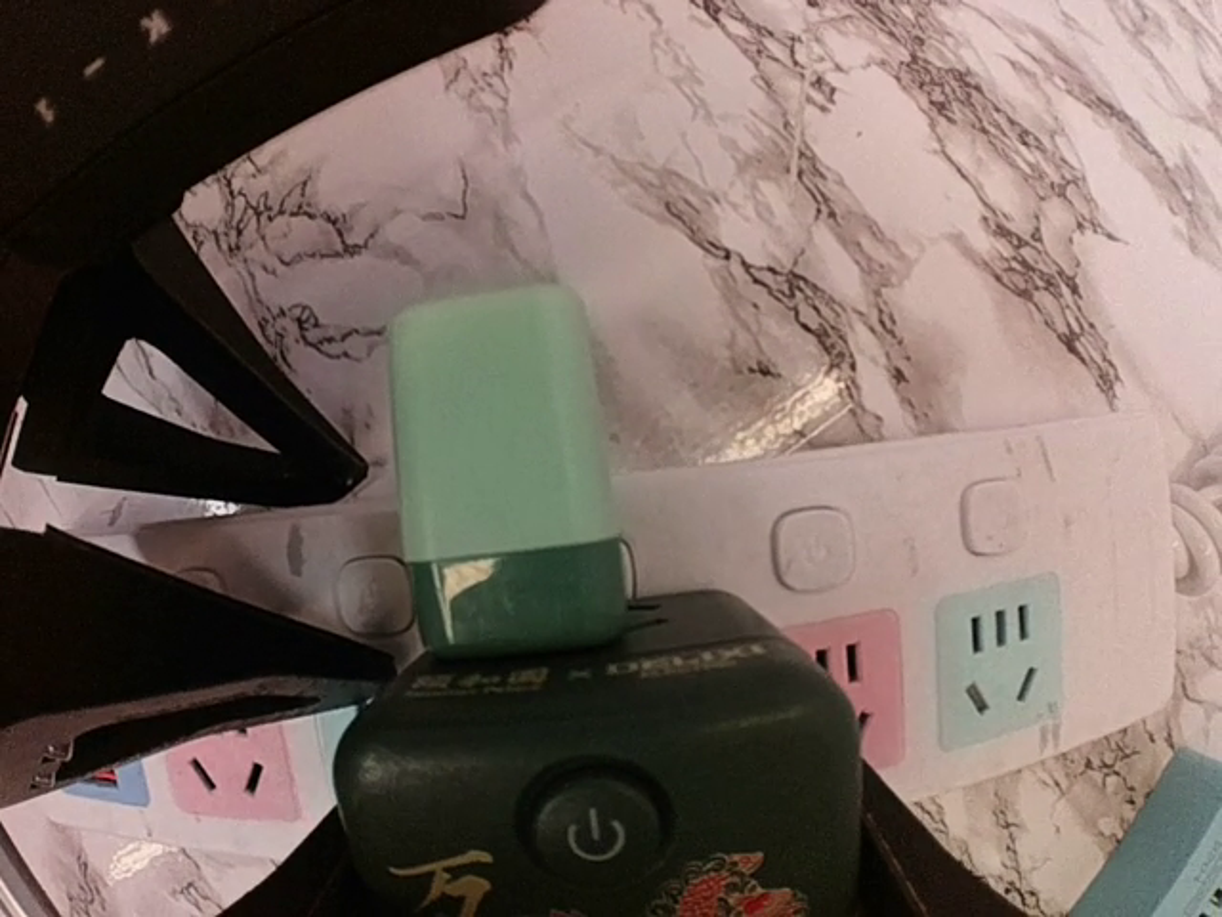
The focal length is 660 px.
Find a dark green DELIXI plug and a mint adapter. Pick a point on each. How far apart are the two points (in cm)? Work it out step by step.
Dark green DELIXI plug: at (596, 765), depth ≈ 5.8 cm
Mint adapter: at (501, 440), depth ≈ 7.6 cm
Difference in the image plane ≈ 3.3 cm
Depth difference = 7.6 - 5.8 = 1.8 cm
Straight-line distance = sqrt(difference in the image plane^2 + depth difference^2) = sqrt(3.3^2 + 1.8^2) = 3.8 cm
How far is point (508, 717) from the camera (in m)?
0.061
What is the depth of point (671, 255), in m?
0.156
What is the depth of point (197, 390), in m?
0.152
